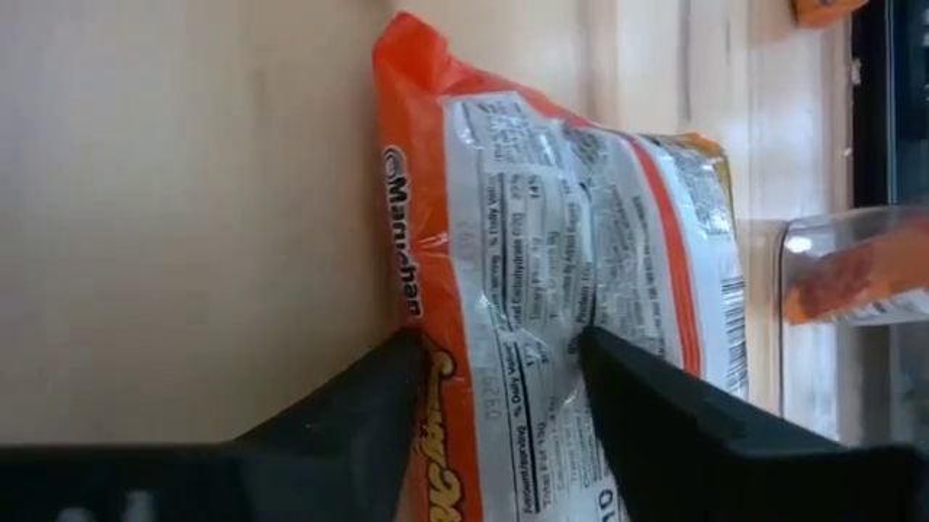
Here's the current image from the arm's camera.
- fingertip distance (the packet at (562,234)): 29 mm
